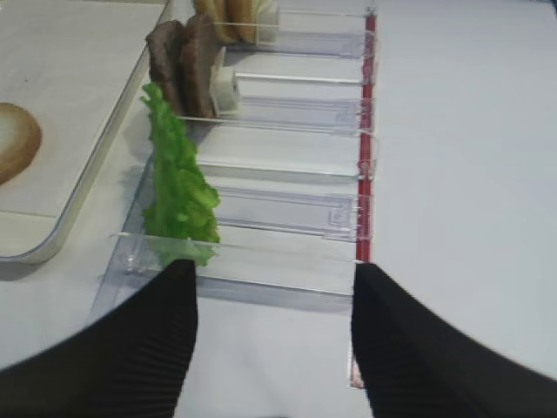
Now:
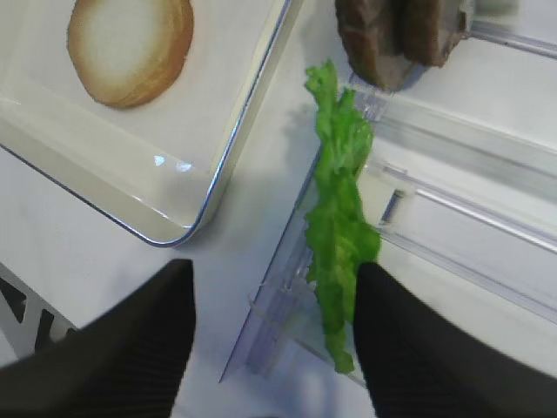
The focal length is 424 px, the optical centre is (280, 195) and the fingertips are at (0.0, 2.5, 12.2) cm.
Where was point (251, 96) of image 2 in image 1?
[96, 153]
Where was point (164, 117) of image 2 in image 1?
[14, 191]
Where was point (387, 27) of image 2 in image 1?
[175, 85]
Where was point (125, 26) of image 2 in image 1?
out of view
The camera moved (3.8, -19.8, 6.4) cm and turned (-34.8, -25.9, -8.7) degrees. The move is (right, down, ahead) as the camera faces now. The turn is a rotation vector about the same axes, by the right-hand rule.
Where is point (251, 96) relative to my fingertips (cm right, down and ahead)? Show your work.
In image 1: (96, 153)
Lens distortion: small
With the camera's turn undone = (96, 153) rotated by (34.8, 25.9, 8.7) degrees = (314, -170)
Parallax in y = -170 - 96 = -266 px
Pixels from centre = -170 - 195 = -365 px
Depth = (focal length · move down - pixels from centre · move ahead) / parallax = (424 · (-19.8) - (-365) · 6.4) / (-266) = (-8395.2 - (-2336)) / (-266) = -6059.2 / (-266) = 22.8 cm
Right of the camera = (x - centre x) · depth / focal length = (251 - 280) · 22.8 / 424 = -1.6 cm
Down from the camera = (y - centre y) · depth / focal length = (96 - 195) · 22.8 / 424 = -5.3 cm
Offset = (right, down, depth) - fingertips = (-1.6, -5.3, 22.8) - (0.0, 2.5, 12.2) = (-1.6, -7.8, 10.6) cm
Between the fingers? no
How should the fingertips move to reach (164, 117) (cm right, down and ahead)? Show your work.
In image 1: (14, 191)
Lens distortion: small
With the camera's turn undone = (14, 191) rotated by (34.8, 25.9, 8.7) degrees = (232, -114)
Parallax in y = -114 - 117 = -231 px
Pixels from centre = -114 - 195 = -309 px
Depth = (focal length · move down - pixels from centre · move ahead) / parallax = (424 · (-19.8) - (-309) · 6.4) / (-231) = (-8395.2 - (-1977.6)) / (-231) = -6417.6 / (-231) = 27.8 cm
Right of the camera = (x - centre x) · depth / focal length = (164 - 280) · 27.8 / 424 = -7.6 cm
Down from the camera = (y - centre y) · depth / focal length = (117 - 195) · 27.8 / 424 = -5.1 cm
Offset = (right, down, depth) - fingertips = (-7.6, -5.1, 27.8) - (0.0, 2.5, 12.2) = (-7.6, -7.6, 15.6) cm
Between the fingers? no
